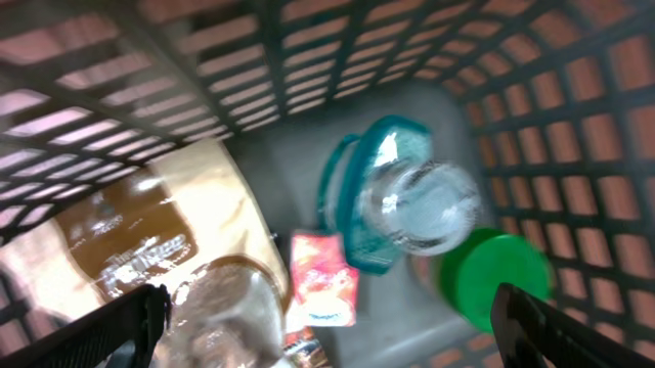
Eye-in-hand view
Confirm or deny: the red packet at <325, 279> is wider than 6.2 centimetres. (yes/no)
No.
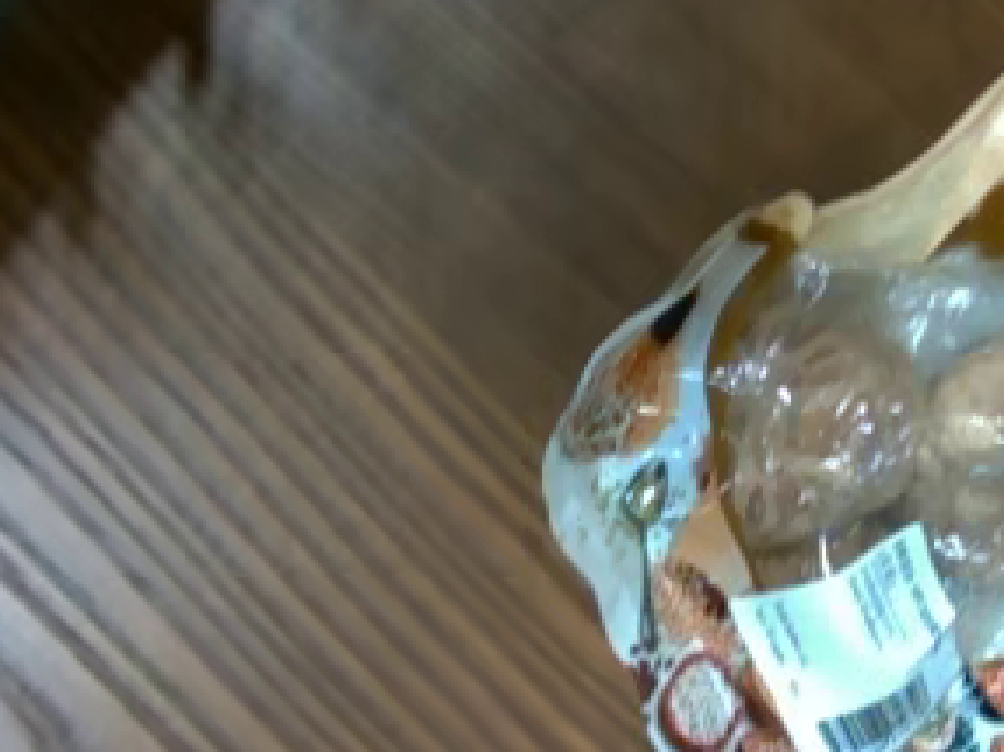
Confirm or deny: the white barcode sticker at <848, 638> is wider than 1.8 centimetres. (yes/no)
Yes.
